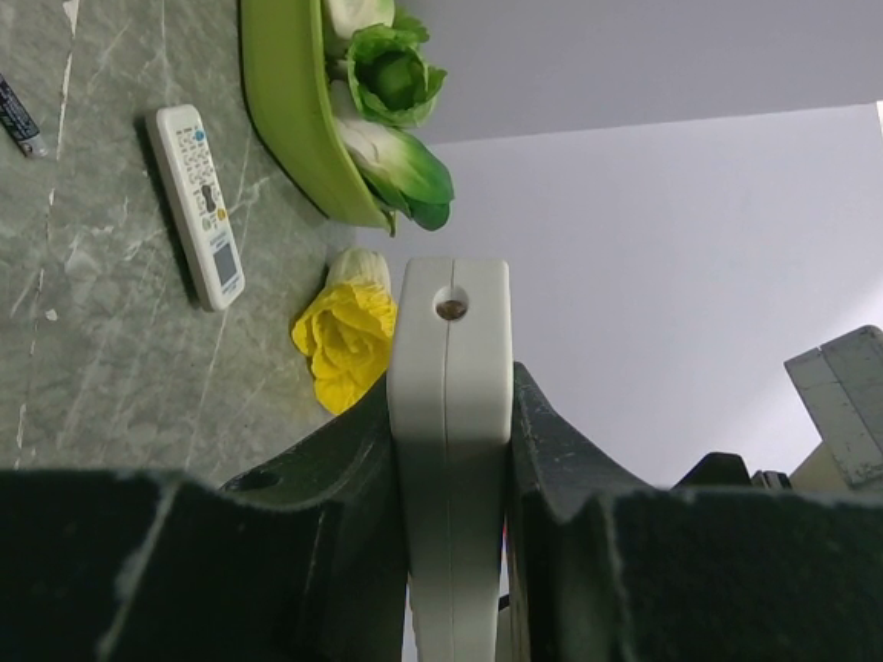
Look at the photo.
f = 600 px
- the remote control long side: 0.130 m.
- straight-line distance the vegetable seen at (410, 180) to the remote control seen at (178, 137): 0.300 m.
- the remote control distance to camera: 0.363 m.
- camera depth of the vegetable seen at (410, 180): 0.642 m.
